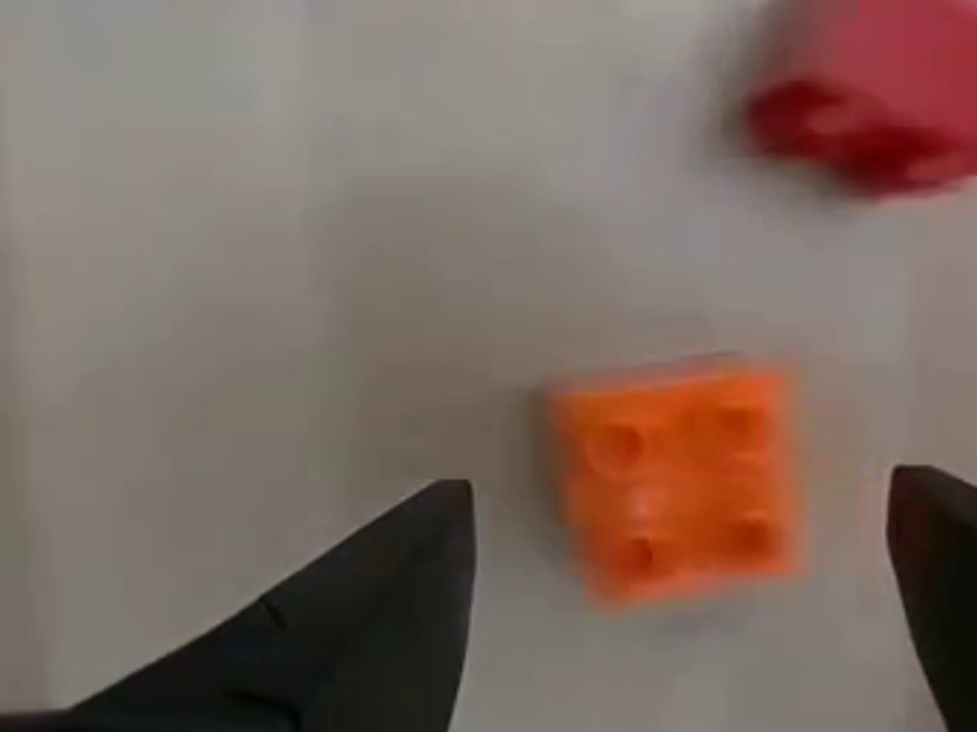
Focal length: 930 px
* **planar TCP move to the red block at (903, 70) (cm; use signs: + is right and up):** [3, 5]
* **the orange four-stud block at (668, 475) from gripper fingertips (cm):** 2
